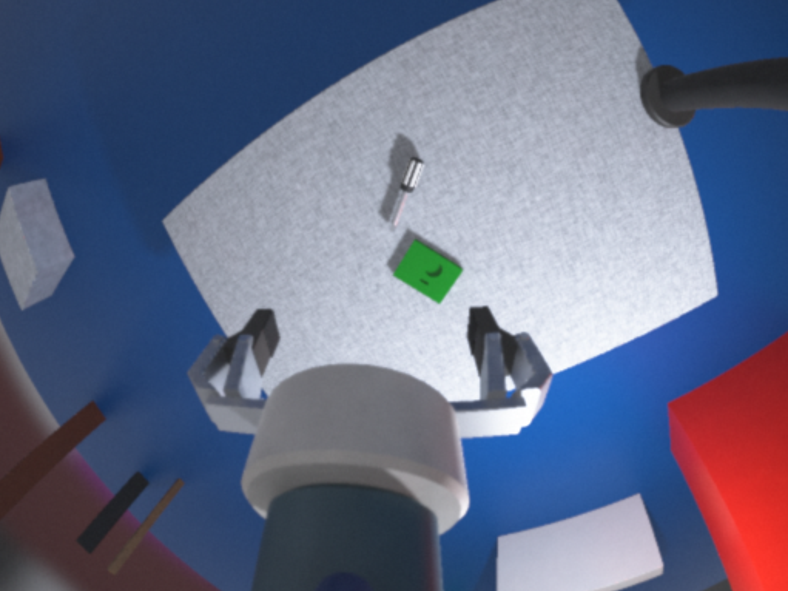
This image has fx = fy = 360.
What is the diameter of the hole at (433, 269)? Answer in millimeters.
24
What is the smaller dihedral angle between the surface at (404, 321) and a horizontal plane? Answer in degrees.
0
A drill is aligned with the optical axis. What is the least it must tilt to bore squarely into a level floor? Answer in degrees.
25
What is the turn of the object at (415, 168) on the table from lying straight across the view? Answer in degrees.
71
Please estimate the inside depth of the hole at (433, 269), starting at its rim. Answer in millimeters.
4
